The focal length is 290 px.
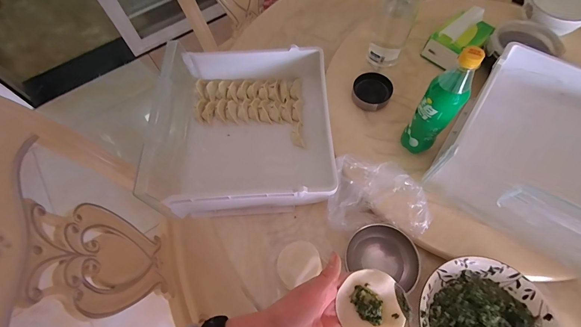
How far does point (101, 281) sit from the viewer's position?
1.831 ft

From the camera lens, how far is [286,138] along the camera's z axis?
2.148 ft

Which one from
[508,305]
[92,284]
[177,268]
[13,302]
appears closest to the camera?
[13,302]

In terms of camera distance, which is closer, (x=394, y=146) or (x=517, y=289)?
(x=517, y=289)

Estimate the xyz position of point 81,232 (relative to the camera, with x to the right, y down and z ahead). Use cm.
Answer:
(-39.9, 13.2, 55.4)

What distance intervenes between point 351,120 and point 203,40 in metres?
0.69

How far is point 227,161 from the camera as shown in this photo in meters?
0.65

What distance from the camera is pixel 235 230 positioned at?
0.59 m

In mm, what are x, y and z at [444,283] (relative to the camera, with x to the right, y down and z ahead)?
(267, 209, 503)

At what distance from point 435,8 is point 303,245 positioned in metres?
0.80

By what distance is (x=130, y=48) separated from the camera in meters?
1.97

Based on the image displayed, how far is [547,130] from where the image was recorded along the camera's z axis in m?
0.60

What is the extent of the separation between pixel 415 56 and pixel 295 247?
0.55 metres

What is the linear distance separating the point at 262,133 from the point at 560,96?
61.8 cm

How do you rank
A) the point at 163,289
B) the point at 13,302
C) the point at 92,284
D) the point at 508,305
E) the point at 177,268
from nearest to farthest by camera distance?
the point at 13,302 → the point at 508,305 → the point at 92,284 → the point at 163,289 → the point at 177,268

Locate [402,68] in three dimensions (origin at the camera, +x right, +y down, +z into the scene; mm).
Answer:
(272, -231, 705)

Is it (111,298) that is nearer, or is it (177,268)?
(111,298)

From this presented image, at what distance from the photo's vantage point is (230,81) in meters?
0.72

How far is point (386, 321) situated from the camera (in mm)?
326

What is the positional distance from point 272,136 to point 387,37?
0.34 metres

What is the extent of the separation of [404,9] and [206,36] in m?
0.69

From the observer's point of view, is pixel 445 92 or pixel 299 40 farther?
pixel 299 40

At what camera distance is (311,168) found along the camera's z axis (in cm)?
67.0
